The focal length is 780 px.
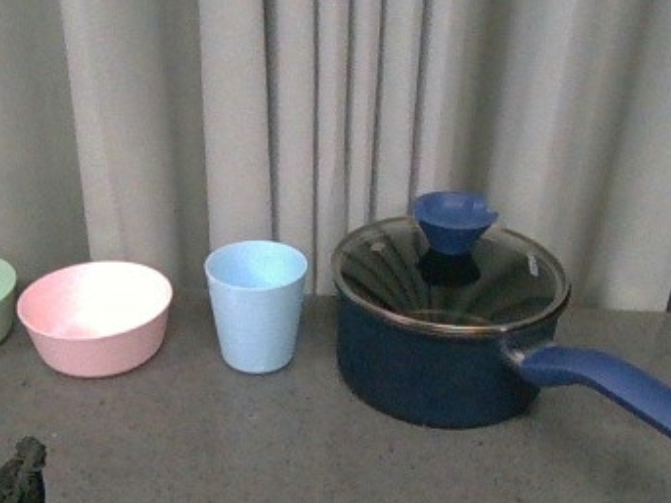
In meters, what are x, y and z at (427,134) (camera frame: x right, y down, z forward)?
(0.071, -0.092, 0.625)

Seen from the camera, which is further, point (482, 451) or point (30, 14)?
point (30, 14)

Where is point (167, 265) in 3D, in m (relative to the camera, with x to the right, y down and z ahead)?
(-0.152, 0.013, 0.698)

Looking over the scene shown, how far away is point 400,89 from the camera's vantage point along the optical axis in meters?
0.604

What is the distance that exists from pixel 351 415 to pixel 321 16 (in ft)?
0.946

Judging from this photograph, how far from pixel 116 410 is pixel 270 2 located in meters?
0.316

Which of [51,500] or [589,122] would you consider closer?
[51,500]

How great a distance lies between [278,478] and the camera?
48.7 cm

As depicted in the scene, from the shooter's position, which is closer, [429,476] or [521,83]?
[429,476]

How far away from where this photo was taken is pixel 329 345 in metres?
0.627

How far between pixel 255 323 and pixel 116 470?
142mm

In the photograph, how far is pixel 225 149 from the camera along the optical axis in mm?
625

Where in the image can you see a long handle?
(646, 404)

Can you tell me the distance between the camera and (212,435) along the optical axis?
1.712ft

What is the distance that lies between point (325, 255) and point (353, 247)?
0.292 ft

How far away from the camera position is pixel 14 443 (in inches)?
19.85

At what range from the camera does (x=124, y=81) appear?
1.981ft

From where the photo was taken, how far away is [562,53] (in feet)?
1.959
